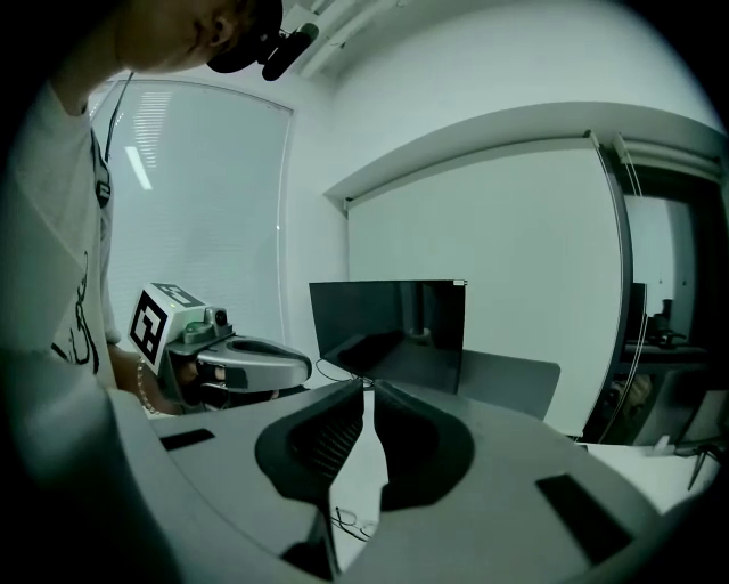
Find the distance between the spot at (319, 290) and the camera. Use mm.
~721 mm

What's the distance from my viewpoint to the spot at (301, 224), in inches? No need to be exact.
~37 in

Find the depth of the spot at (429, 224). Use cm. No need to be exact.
~72 cm

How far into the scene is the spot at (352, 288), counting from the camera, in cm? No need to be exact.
~58 cm

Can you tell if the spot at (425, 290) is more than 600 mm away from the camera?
No

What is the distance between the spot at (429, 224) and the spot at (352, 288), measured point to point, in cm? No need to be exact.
~47 cm

